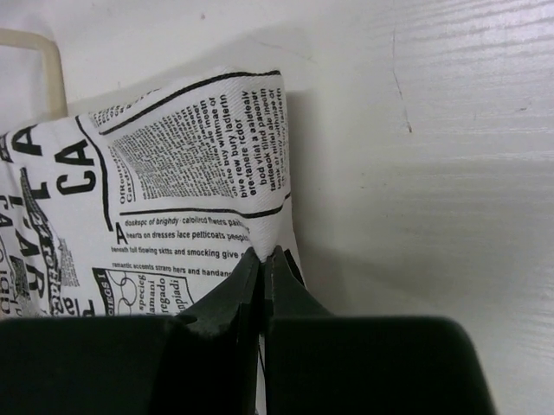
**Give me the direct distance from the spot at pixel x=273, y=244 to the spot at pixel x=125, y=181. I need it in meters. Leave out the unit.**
0.111

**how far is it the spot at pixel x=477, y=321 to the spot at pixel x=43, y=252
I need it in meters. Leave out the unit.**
0.307

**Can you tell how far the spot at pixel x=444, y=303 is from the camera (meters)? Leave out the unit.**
0.143

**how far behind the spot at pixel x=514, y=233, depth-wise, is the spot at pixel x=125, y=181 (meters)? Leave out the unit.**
0.078

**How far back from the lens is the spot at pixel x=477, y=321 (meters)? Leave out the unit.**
0.137

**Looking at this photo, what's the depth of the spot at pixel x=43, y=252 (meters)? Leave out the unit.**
0.277

